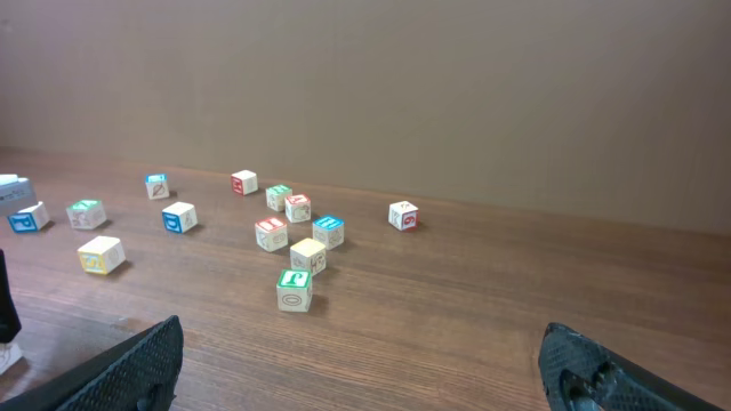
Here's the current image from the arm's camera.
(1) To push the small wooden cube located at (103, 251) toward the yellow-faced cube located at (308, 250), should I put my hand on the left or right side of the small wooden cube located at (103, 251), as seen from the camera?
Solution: Left
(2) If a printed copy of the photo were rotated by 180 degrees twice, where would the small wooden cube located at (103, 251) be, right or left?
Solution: Left
